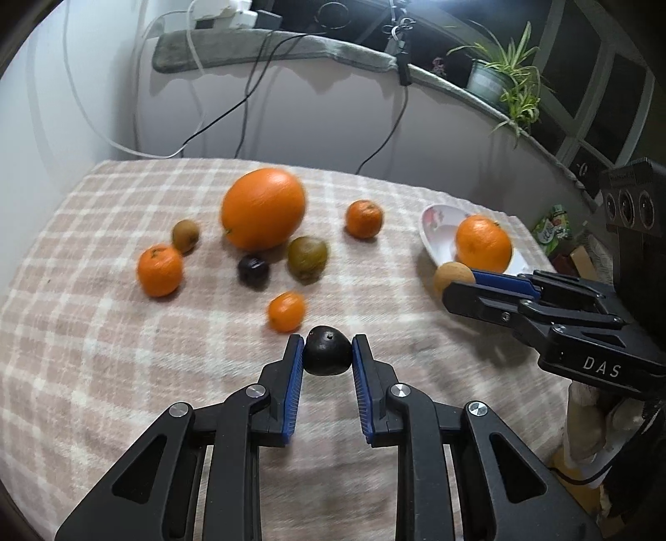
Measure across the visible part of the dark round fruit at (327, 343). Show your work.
Actual size: about 2.3 cm
Edges: (327, 326), (327, 375)
Size in the image = 375 - 326 = 49 px
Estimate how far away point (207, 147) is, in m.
0.414
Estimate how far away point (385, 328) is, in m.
0.187
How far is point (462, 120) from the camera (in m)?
0.416
